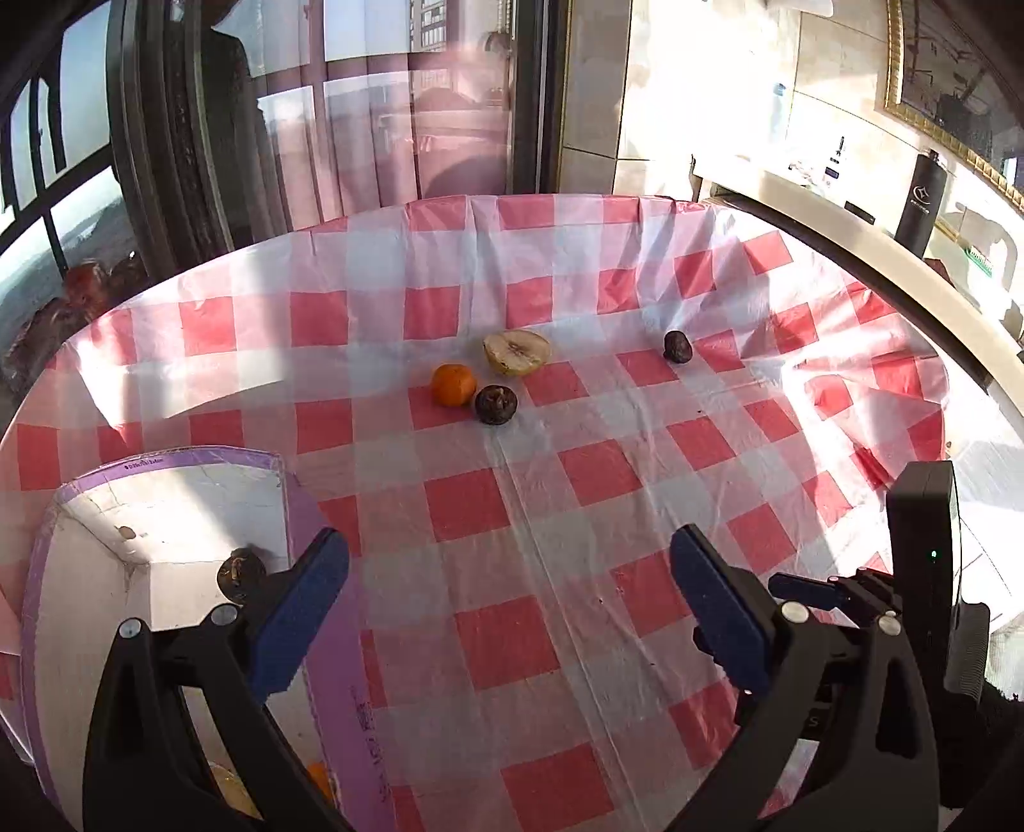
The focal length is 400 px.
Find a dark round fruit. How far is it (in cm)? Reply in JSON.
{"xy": [496, 402], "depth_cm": 34.4}
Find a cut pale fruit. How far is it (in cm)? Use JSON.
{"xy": [517, 351], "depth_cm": 38.3}
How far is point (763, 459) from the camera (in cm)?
33.5
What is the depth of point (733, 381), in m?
0.41
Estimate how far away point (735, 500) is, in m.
0.30
